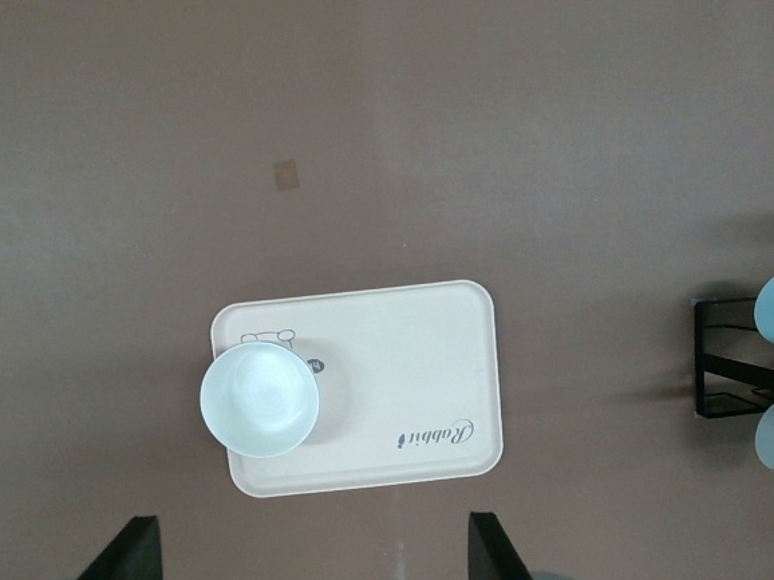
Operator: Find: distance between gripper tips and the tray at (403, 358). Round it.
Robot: Looks like 41 centimeters.
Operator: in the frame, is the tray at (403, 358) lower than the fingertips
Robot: No.
